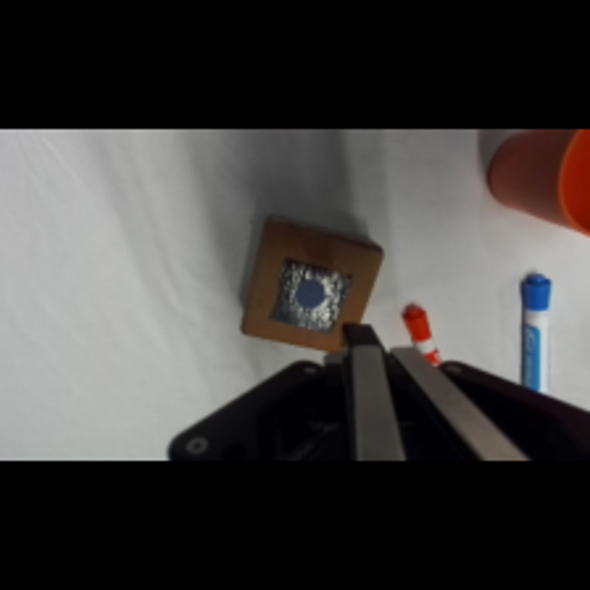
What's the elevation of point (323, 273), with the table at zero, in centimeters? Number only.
3.7
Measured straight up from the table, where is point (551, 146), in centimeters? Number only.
6.3
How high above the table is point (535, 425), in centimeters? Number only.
19.0
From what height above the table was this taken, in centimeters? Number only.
25.9
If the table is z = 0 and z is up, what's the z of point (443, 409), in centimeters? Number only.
19.1
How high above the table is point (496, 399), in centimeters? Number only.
18.1
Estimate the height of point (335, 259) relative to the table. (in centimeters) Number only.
3.7
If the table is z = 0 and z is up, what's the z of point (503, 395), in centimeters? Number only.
18.1
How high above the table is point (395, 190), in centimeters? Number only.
0.0
